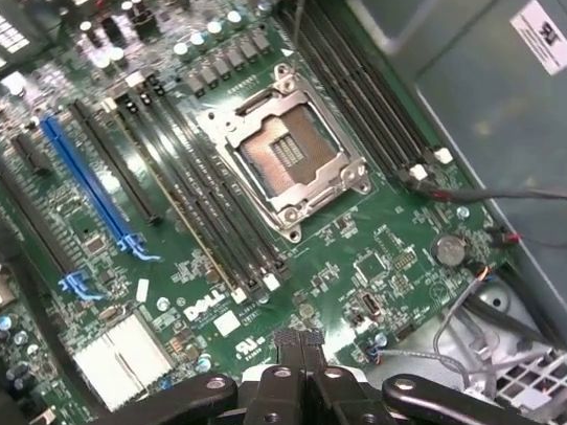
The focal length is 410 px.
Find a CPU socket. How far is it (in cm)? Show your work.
Position in the image: (285, 144)
Edge pixels: (250, 97), (325, 204)
Apparent size = √((325 - 250)² + (204 - 97)²) = 131 px
Actual size ≈ 8.4 cm
Depth = focal length · actual size / apparent size = 410 · 8.4 / 131 = 26.3 cm
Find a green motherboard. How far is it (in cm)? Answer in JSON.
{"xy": [214, 278], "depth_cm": 26.0}
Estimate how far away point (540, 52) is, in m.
0.177
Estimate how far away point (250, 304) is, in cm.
26.3
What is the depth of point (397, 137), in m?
0.272
